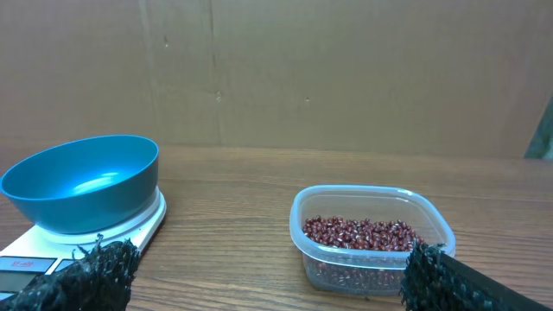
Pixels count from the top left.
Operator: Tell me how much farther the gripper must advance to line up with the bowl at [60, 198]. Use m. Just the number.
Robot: 0.161
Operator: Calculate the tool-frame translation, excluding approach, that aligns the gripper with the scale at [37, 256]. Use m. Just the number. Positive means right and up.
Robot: (-0.266, -0.162)
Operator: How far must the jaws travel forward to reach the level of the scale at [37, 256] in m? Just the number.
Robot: 0.162
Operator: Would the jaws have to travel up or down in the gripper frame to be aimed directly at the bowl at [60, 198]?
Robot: down
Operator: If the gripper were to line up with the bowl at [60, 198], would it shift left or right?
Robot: left
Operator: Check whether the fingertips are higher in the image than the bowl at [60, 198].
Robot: no
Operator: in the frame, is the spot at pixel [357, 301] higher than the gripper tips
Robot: no
